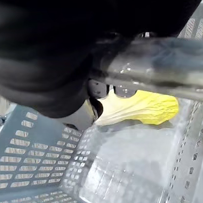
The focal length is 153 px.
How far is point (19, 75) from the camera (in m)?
0.06
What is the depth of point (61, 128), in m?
0.34
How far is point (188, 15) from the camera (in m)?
0.07
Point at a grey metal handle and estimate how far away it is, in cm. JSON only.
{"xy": [183, 72], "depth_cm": 5.7}
